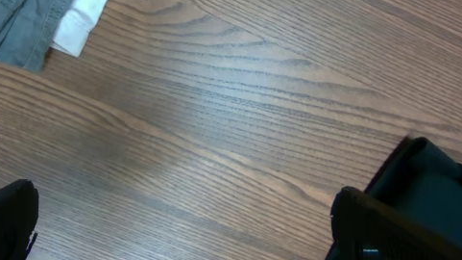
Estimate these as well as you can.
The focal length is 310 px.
Could you estimate how far the shirt at (447, 172) is from the camera?
A) 33.4 cm B) 18.9 cm C) 10.7 cm
Answer: A)
Is it a move to the right to line the TCP up with the shirt at (447, 172)?
A) No B) Yes
Answer: B)
